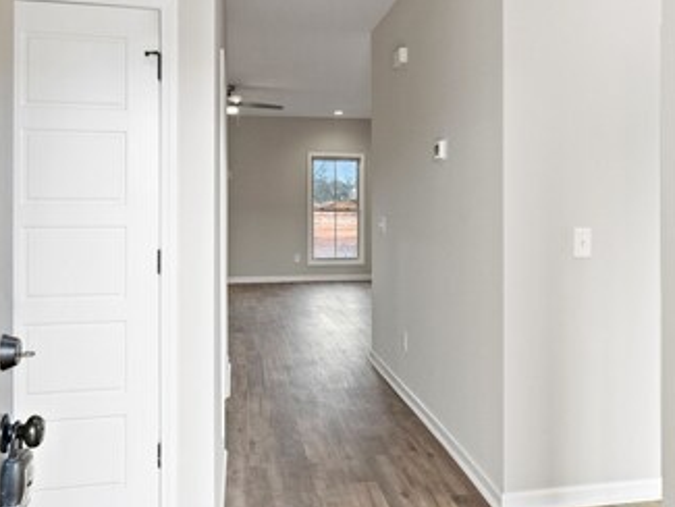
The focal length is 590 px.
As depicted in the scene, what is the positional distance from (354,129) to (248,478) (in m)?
8.05

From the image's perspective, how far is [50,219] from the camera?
7.47 feet

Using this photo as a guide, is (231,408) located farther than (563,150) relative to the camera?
Yes

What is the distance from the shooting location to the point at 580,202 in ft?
8.48

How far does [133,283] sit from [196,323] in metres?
0.29

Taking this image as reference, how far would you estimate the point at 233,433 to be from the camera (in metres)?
3.61

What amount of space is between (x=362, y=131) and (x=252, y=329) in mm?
5057

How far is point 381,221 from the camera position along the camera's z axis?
4718 millimetres

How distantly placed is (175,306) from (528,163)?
159 cm

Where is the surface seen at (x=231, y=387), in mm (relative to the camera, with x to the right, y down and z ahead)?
(-771, 968, 4496)

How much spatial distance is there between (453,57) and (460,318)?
1.38 m

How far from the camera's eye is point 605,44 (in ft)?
8.29

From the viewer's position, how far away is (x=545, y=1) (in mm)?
2469

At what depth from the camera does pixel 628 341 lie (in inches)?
105

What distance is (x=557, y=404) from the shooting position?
264cm

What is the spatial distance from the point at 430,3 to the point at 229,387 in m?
2.90

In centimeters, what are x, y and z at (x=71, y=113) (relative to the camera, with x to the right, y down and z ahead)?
(-101, -54, 225)

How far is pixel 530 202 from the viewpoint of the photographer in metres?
2.54

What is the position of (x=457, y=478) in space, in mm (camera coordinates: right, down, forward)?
(596, 1089, 2978)

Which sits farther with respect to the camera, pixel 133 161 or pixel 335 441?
pixel 335 441
